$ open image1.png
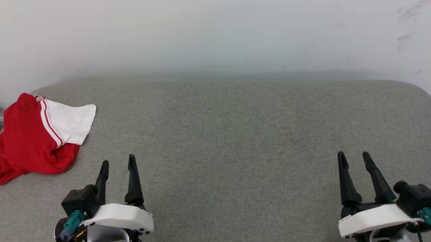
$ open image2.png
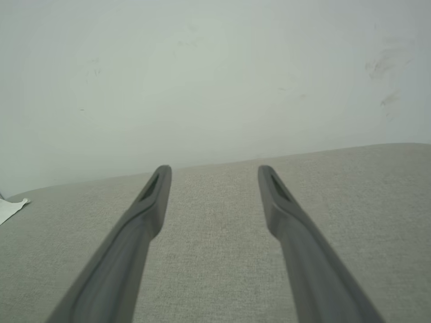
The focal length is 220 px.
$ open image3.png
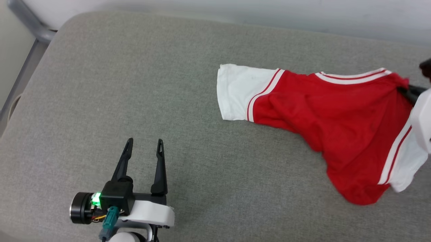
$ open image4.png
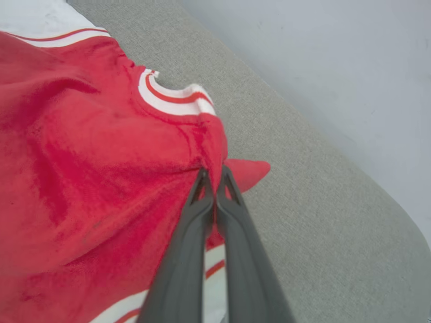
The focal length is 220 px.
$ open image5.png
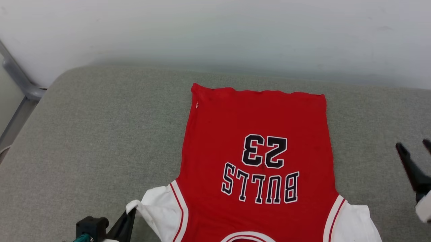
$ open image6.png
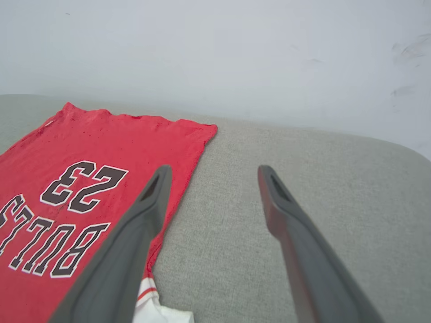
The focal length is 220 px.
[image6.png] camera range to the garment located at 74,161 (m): 0.34
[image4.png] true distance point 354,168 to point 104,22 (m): 0.39
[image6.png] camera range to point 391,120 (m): 0.55
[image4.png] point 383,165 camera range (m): 0.49
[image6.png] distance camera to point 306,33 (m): 0.47
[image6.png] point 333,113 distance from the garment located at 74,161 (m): 0.60
